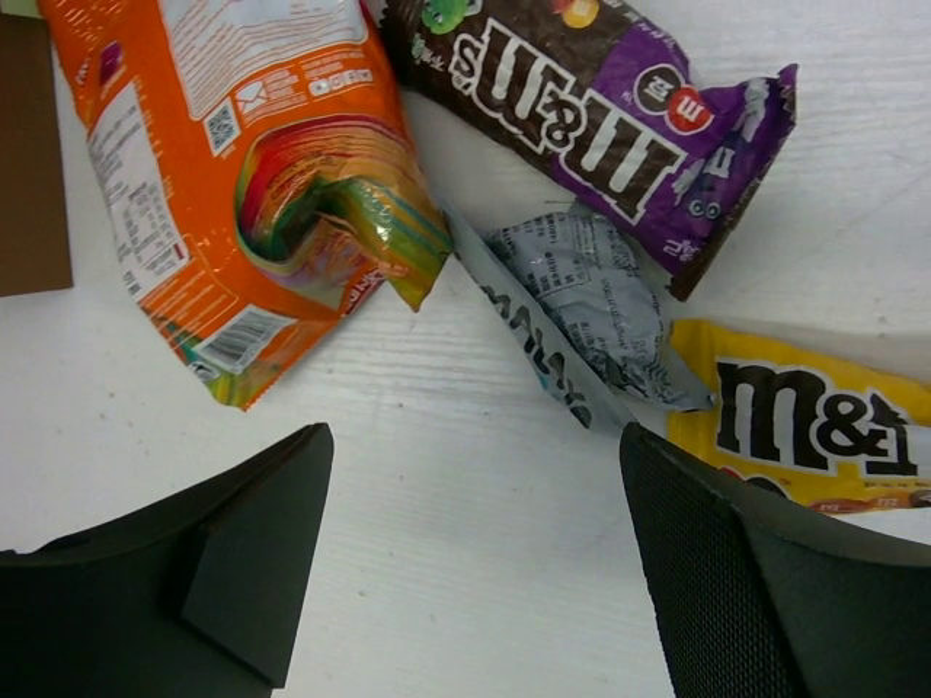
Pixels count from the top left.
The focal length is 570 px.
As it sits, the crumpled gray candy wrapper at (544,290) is 3.1 centimeters tall.
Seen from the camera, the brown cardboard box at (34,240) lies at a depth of 23.9 centimeters.
